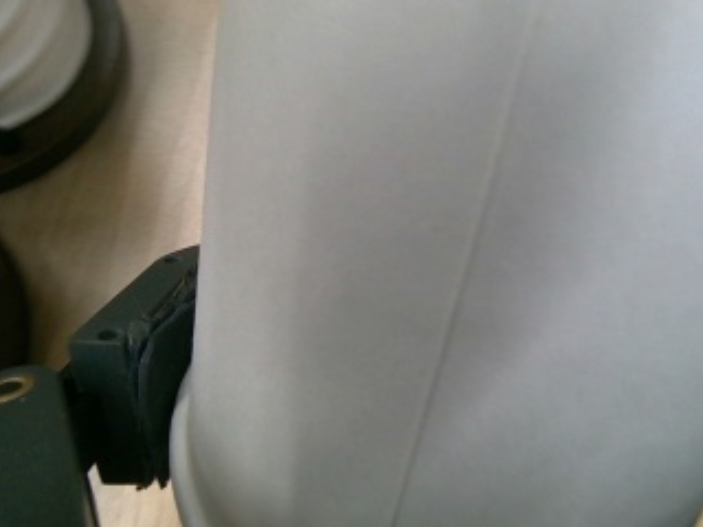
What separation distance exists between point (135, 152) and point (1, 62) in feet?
0.141

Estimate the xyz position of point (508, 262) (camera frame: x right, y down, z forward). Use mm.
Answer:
(14, 0, 43)

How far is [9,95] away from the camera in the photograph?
0.450ft

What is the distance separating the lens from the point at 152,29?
17.3 cm

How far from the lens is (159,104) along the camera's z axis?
0.168 m

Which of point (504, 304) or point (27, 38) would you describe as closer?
point (504, 304)

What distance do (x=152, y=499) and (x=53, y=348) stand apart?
55mm

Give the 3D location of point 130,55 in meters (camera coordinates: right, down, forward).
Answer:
(-0.078, -0.074, 0.170)

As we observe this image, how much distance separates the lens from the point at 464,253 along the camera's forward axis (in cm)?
4.4

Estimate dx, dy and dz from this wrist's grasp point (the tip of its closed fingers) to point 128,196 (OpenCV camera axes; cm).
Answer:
(-8.7, -2.4, 4.9)

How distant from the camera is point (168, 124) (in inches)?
6.56

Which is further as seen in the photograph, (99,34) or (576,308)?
(99,34)

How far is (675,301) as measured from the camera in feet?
0.144

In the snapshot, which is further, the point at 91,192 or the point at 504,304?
the point at 91,192

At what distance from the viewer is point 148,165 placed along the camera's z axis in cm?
16.3

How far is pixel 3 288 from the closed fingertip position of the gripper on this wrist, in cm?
11.9

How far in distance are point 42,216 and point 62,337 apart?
4.0 centimetres

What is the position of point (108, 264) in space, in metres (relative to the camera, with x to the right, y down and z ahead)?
(-0.078, 0.000, 0.155)

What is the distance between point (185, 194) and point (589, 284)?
0.473ft

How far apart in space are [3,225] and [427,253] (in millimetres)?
161

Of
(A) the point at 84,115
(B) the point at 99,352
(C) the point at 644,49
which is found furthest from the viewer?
(A) the point at 84,115

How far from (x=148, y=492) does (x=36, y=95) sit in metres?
0.122

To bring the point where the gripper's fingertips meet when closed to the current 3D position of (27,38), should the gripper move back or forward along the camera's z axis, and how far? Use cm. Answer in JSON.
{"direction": "forward", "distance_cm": 2.0}

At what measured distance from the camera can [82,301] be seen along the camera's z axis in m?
0.152

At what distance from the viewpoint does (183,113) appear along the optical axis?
168 mm

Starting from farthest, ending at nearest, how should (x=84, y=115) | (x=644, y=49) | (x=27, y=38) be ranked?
(x=84, y=115)
(x=27, y=38)
(x=644, y=49)
